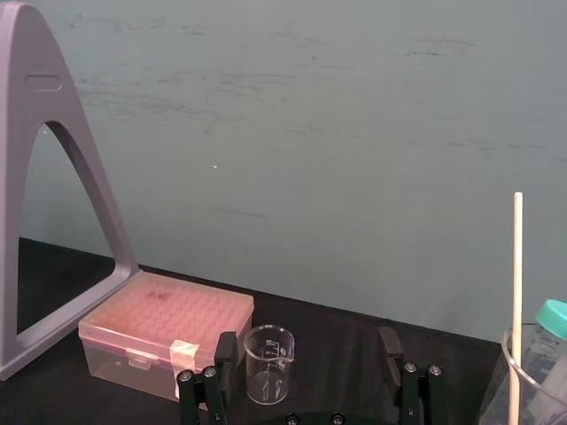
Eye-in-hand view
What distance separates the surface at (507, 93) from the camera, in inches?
roughly 19.9 in
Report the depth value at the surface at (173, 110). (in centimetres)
roughly 64.9 cm
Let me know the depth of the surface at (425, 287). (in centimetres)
roughly 64.8 cm
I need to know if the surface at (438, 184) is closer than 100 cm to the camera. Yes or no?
yes
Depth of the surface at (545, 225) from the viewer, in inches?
roughly 21.9 in
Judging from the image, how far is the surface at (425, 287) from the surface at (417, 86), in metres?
roughly 0.356 m
